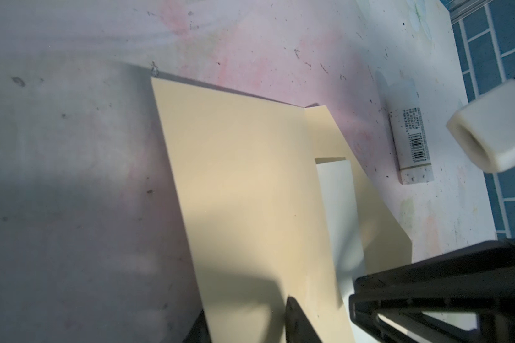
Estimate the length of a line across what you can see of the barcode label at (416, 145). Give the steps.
Physical size ≈ 2.6 cm
Opposite edges: (414, 133), (420, 161)
Size in the image = √((420 − 414)² + (161 − 133)²) = 29 px
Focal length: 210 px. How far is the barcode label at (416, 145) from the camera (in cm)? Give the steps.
Depth = focal length × physical size / size in the image = 210 × 2.6 / 29 = 18.8 cm
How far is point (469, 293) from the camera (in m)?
0.087
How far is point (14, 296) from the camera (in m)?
0.067
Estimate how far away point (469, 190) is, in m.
0.357
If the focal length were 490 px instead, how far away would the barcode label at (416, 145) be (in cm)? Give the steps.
Depth = focal length × physical size / size in the image = 490 × 2.6 / 29 = 43.9 cm
